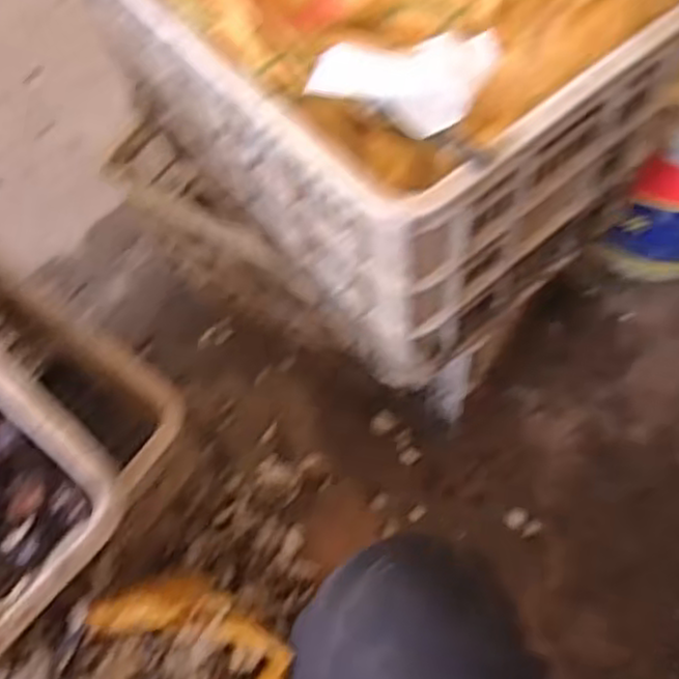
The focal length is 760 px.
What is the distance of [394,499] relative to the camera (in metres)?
1.000

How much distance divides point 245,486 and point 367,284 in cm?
47.5

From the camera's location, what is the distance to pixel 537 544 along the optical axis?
97.8 cm

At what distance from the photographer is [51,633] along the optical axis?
735mm

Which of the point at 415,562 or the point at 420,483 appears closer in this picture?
the point at 415,562

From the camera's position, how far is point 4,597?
0.630 meters

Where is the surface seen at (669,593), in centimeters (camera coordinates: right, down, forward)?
(40.0, 30.4, 94.1)

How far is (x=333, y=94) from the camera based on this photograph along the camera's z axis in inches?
21.11

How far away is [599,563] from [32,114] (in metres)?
1.149

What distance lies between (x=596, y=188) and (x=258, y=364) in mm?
561

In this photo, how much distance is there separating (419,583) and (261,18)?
0.402 m

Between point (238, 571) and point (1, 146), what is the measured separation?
2.828 ft

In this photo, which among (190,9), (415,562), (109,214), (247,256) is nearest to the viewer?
(415,562)

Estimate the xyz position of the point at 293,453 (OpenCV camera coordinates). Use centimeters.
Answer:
(-5.9, 14.8, 103.5)

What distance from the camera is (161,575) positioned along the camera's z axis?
909mm

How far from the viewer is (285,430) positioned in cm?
105.0

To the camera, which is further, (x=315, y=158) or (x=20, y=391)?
(x=20, y=391)

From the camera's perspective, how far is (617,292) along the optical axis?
114.4cm

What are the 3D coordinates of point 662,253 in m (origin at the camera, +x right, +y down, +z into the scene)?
(0.459, -0.123, 1.057)

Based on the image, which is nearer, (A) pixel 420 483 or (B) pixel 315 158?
(B) pixel 315 158

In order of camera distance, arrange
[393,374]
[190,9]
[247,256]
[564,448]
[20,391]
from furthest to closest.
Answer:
[564,448] > [247,256] > [393,374] > [20,391] > [190,9]

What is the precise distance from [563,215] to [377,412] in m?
0.448

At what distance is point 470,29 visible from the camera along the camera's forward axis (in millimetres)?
571
